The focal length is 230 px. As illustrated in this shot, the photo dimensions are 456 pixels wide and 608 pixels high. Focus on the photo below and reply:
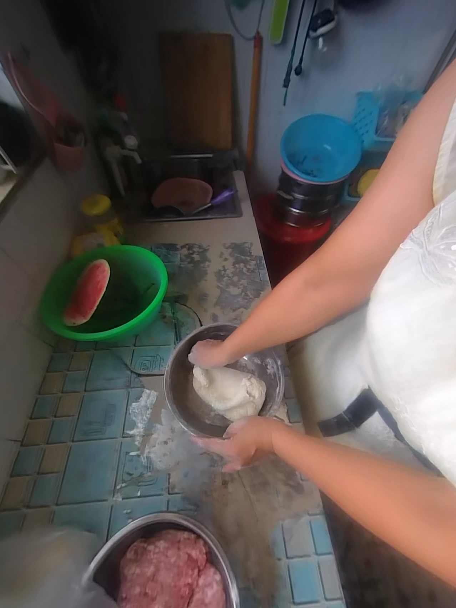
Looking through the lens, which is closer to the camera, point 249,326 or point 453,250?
point 453,250

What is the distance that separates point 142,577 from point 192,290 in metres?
0.57

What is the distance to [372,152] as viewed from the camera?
113.3cm

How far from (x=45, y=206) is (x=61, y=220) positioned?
0.05 metres

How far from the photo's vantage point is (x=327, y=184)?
111.2 centimetres

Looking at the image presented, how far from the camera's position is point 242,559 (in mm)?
387

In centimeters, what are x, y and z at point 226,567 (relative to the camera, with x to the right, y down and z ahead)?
(-0.3, 36.3, 32.3)

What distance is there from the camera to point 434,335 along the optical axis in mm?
173

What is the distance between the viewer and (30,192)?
0.57 m

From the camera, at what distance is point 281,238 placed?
1.34 metres

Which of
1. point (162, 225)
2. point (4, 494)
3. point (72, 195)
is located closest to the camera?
point (4, 494)

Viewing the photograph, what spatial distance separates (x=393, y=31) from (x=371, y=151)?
404mm

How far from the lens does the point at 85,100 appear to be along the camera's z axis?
78.0 cm

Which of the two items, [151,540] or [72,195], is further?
[72,195]

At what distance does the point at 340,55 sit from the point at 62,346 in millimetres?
1429

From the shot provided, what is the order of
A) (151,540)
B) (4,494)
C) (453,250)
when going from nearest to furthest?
(453,250) < (151,540) < (4,494)

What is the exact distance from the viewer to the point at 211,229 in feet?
2.96

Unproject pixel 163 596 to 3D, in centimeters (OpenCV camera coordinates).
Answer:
(-9.0, 40.8, 32.7)

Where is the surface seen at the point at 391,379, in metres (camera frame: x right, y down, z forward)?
(0.153, 0.070, 0.218)

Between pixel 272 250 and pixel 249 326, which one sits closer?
pixel 249 326

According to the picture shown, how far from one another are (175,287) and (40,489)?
512 mm

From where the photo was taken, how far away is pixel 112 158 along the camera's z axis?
0.84 m

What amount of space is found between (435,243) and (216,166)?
3.855ft
